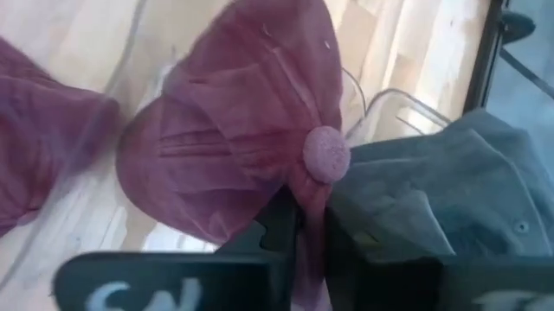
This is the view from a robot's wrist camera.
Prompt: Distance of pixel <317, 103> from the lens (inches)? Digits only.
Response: 3.9

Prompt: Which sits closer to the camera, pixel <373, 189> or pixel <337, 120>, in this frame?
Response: pixel <337, 120>

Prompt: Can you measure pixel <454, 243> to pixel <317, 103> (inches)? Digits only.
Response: 5.8

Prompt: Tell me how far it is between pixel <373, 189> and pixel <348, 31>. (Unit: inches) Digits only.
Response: 8.7

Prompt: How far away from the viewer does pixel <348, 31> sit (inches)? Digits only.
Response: 13.7

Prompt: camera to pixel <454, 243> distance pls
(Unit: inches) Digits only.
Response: 7.0

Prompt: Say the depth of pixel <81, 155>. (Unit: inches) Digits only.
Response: 8.5

